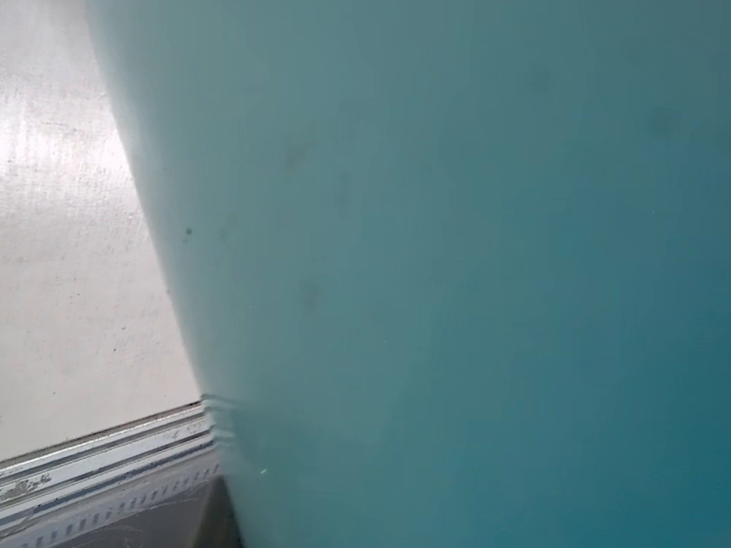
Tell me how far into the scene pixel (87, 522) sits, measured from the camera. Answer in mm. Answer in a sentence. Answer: In camera coordinates, pixel (87, 522) has a depth of 390 mm.
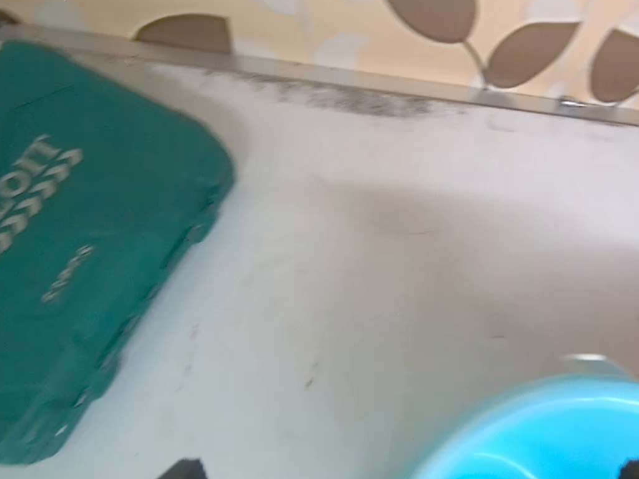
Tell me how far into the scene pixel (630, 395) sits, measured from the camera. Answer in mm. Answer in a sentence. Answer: In camera coordinates, pixel (630, 395) has a depth of 148 mm.
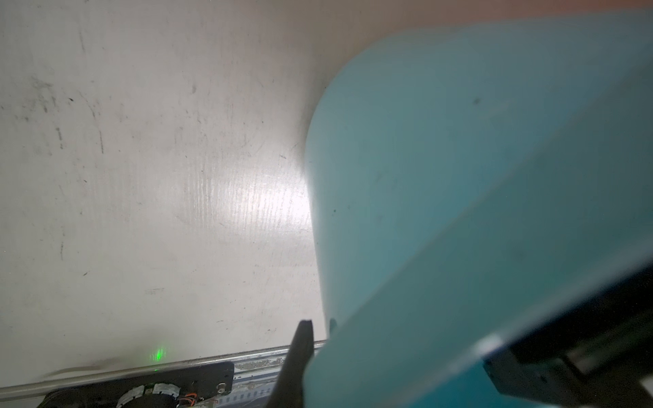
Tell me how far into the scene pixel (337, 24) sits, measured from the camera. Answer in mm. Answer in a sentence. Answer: In camera coordinates, pixel (337, 24) has a depth of 168 mm.
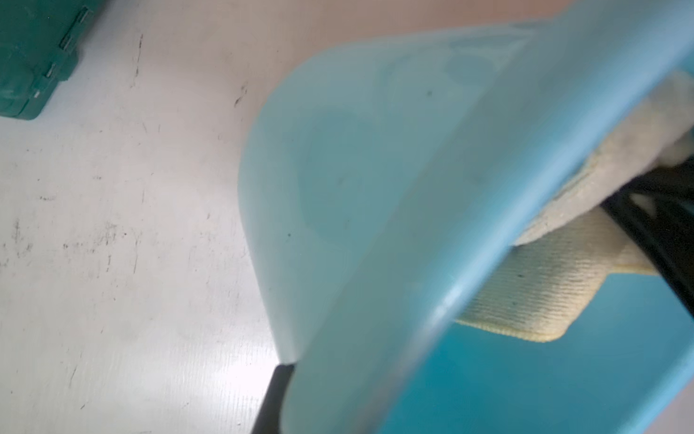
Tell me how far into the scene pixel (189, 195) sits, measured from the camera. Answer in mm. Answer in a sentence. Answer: In camera coordinates, pixel (189, 195) has a depth of 280 mm.
